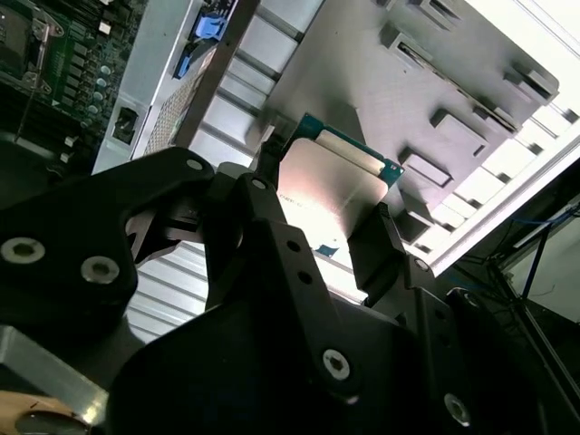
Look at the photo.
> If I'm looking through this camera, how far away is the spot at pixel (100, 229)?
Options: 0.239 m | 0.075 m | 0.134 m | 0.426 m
0.075 m
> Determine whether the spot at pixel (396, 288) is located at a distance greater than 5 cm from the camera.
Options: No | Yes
Yes
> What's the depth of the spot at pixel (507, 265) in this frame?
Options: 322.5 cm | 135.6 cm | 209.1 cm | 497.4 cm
135.6 cm
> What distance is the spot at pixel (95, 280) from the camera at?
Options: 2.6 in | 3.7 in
2.6 in
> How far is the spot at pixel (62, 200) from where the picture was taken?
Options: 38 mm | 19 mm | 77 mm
77 mm
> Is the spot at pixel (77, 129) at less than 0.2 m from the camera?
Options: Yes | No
No
